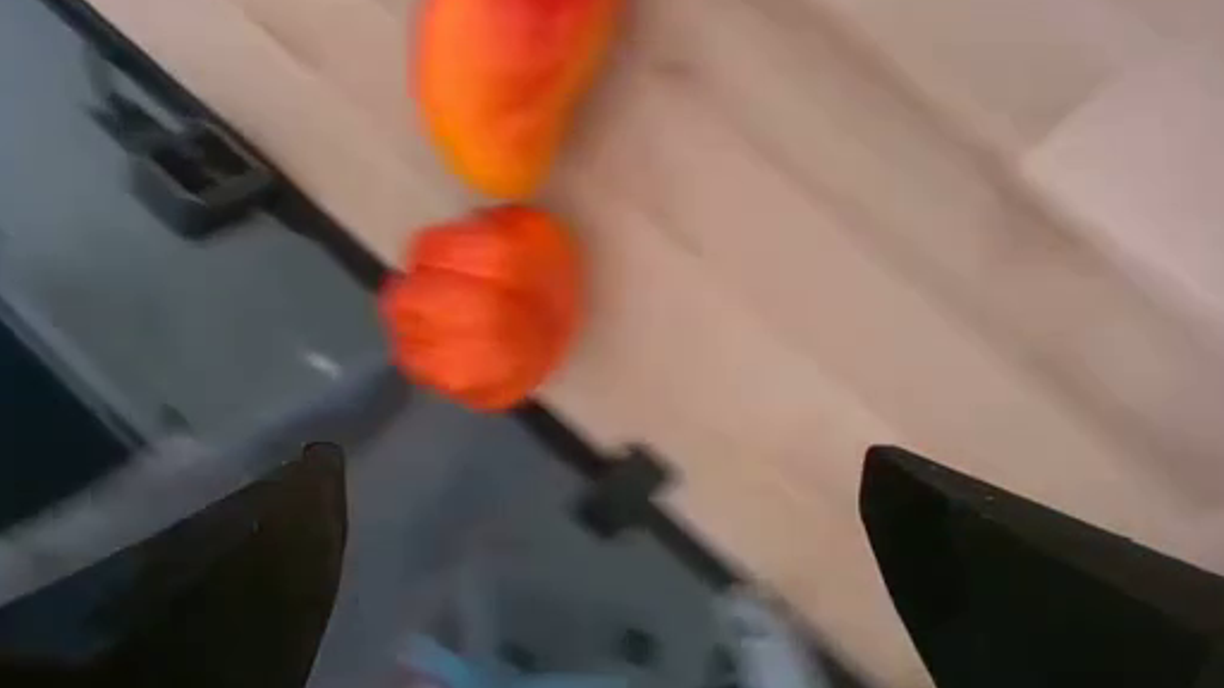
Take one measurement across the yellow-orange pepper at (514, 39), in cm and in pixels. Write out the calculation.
Physical size: about 5.9 cm
Edges: (418, 13), (598, 62)
Apparent size = sqrt((598 - 418)^2 + (62 - 13)^2) = 187 px
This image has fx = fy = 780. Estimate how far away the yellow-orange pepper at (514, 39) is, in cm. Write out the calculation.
Depth = focal length * physical size / apparent size = 780 * 5.9 / 187 = 24.6 cm
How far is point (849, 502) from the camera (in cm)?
31.2
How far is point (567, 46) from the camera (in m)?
0.241
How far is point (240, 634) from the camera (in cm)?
7.4
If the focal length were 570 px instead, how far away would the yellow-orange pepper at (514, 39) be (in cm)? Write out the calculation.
Depth = focal length * physical size / apparent size = 570 * 5.9 / 187 = 18.0 cm
